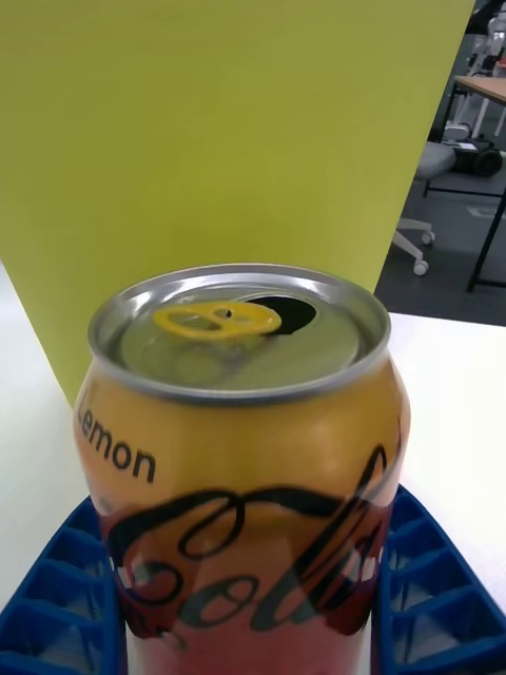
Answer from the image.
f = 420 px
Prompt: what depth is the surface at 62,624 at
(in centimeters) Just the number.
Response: 8.1

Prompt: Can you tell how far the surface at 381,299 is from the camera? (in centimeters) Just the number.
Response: 161.1

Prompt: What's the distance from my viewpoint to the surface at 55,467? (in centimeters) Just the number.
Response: 19.3

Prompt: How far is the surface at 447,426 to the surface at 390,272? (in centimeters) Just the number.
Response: 166.5

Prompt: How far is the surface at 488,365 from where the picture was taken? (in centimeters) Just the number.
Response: 26.0

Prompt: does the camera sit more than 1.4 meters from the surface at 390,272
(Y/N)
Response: Y

